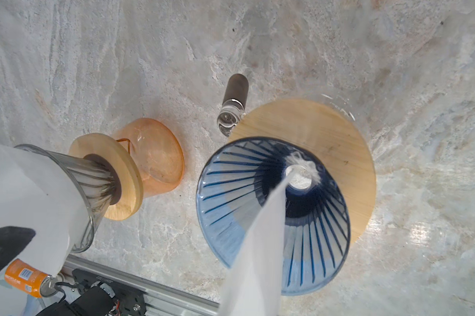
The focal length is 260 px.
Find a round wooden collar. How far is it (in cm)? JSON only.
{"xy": [303, 122], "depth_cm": 17.6}
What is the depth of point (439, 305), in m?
0.32
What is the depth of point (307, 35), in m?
0.27
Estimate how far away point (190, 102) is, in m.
0.34
